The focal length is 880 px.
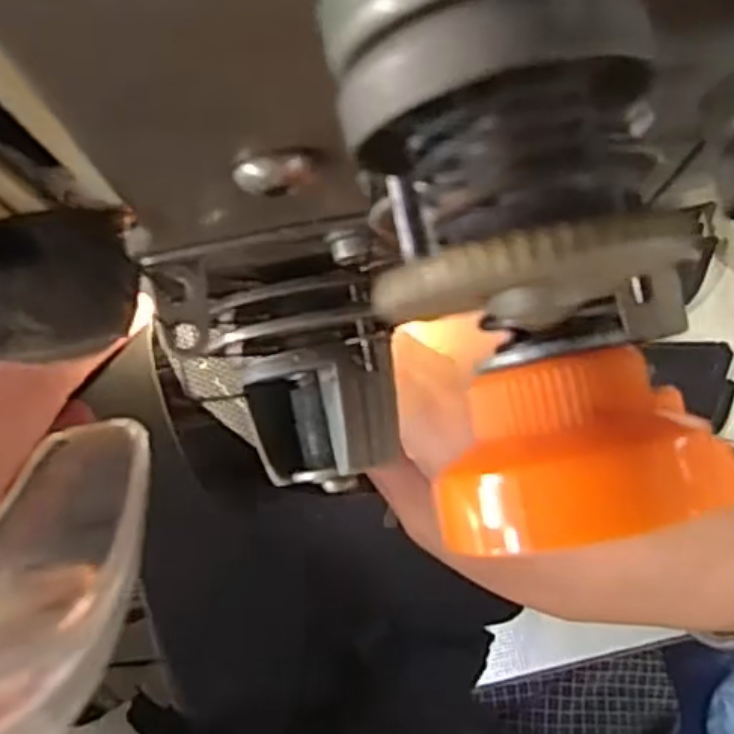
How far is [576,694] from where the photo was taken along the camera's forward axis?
0.545 meters

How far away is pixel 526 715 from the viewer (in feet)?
1.770

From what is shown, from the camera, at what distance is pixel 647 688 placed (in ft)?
1.834

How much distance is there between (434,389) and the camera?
205 millimetres

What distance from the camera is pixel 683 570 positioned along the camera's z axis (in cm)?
23.3

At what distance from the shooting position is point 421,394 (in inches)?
8.05
